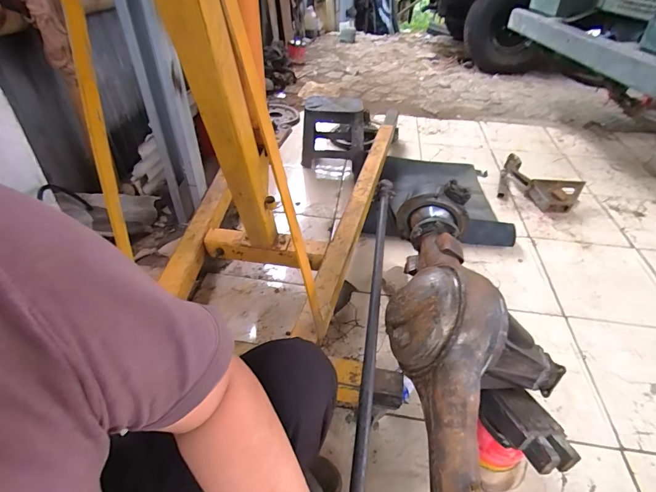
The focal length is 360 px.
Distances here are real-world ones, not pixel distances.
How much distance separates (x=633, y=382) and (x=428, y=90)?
2068 mm

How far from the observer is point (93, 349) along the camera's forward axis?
0.596 feet

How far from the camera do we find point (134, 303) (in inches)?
8.48

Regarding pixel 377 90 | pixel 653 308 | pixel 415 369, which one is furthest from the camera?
pixel 377 90

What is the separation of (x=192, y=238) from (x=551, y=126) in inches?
78.28

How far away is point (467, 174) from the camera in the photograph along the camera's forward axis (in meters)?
1.692

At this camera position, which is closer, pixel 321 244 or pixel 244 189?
pixel 244 189

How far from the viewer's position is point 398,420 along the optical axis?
906 mm

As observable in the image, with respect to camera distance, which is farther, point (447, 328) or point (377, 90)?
point (377, 90)

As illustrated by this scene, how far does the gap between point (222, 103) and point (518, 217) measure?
1.278m

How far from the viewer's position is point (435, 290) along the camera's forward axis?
0.688 meters

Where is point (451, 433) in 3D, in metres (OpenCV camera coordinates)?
(0.196, 0.297, 0.569)

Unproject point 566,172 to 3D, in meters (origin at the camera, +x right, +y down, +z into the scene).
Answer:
(1.130, -0.349, 1.702)

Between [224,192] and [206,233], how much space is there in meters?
0.236

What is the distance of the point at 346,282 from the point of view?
119.2 cm

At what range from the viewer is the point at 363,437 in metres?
0.540

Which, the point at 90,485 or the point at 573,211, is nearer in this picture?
the point at 90,485

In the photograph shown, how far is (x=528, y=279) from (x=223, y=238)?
3.430 feet

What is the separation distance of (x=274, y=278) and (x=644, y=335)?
1140 millimetres

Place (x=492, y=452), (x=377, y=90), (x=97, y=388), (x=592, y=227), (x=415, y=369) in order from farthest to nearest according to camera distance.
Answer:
(x=377, y=90) > (x=592, y=227) > (x=492, y=452) > (x=415, y=369) > (x=97, y=388)

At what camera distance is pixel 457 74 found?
8.403 feet

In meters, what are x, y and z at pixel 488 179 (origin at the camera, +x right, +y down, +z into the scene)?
(0.755, -0.315, 1.688)

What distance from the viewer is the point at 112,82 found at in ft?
4.135
